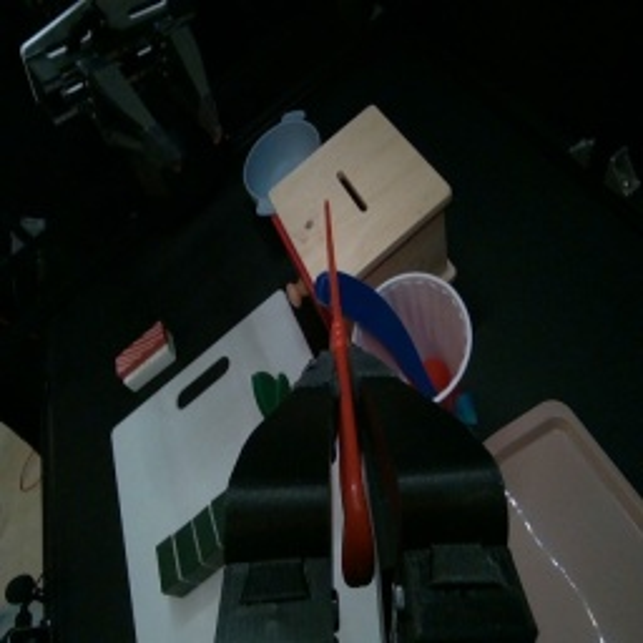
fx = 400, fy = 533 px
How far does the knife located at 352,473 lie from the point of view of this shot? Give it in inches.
3.7 in
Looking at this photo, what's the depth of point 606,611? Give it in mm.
301 mm
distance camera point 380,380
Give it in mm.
109 mm
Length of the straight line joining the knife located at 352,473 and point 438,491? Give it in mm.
25 mm
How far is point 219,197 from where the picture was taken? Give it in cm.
65.9 cm
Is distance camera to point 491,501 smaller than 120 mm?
yep
